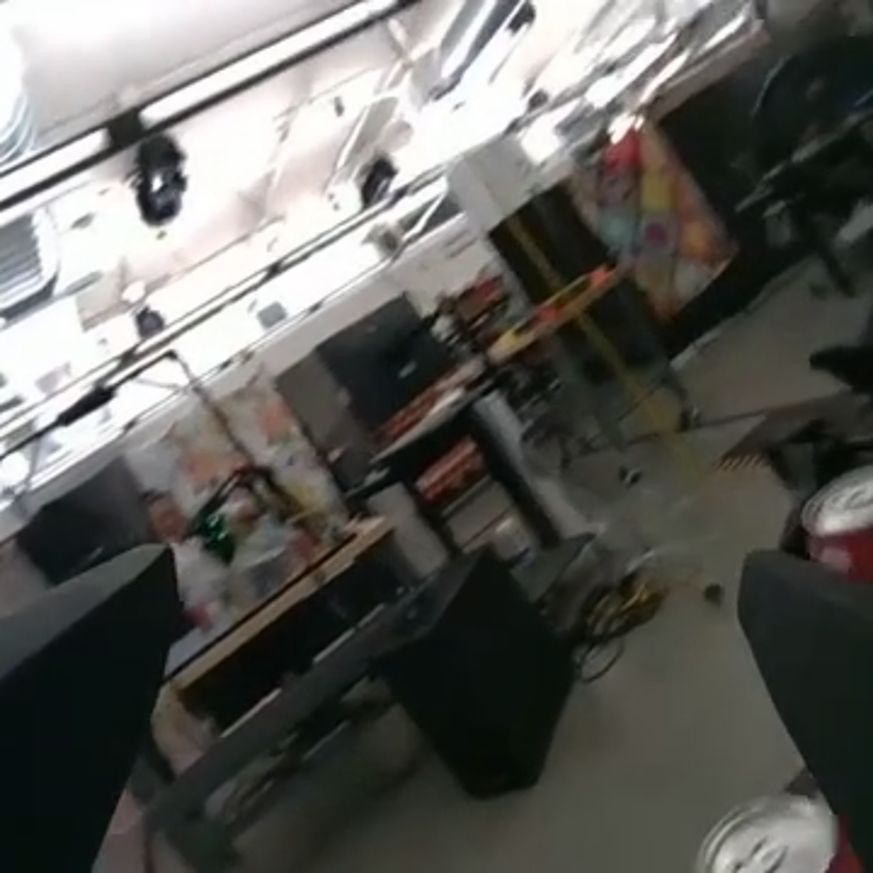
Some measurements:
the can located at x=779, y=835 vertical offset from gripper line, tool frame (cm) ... 18.8 down
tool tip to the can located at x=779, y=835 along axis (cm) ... 13.4
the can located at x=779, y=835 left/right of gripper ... right
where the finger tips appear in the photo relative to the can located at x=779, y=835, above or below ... above
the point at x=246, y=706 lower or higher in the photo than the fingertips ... lower
